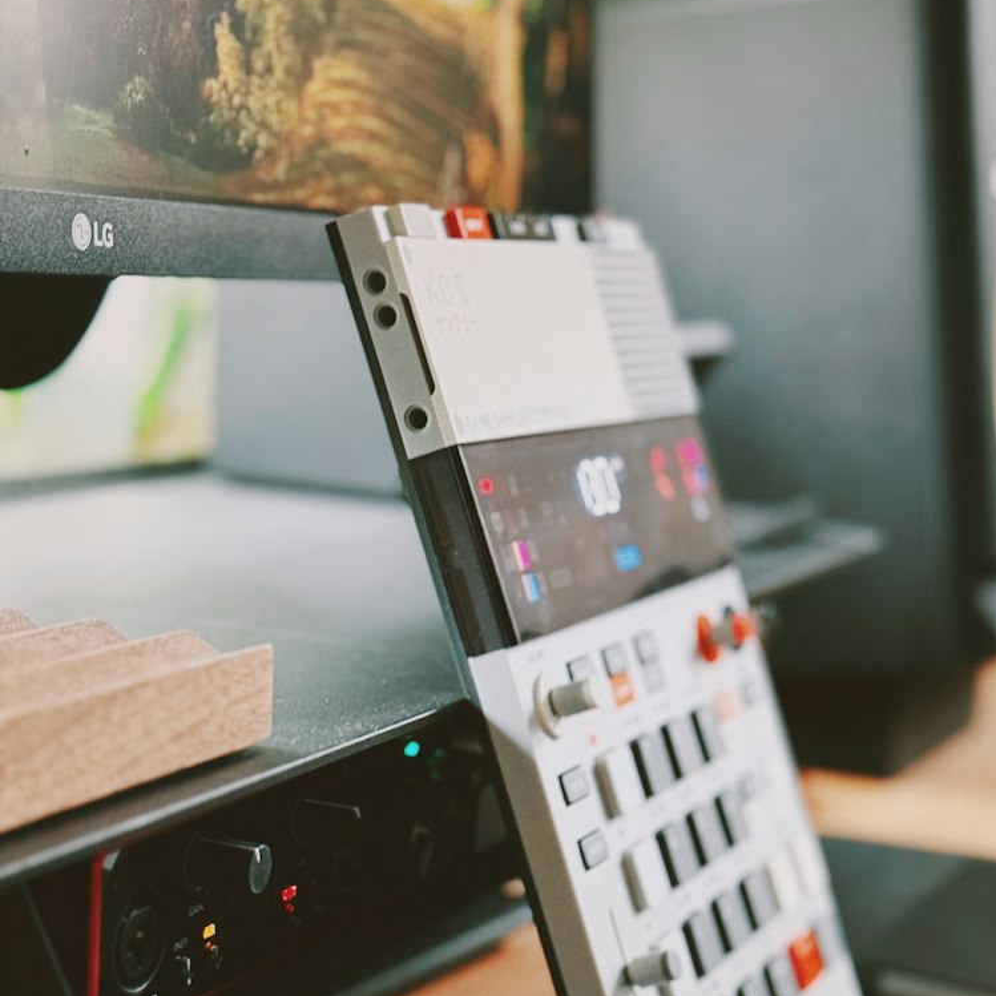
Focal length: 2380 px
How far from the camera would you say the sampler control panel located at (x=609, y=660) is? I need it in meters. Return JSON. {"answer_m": 0.580}
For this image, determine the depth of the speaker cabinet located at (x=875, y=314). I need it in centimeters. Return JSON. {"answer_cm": 83.6}
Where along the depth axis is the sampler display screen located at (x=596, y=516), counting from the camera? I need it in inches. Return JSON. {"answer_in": 23.4}
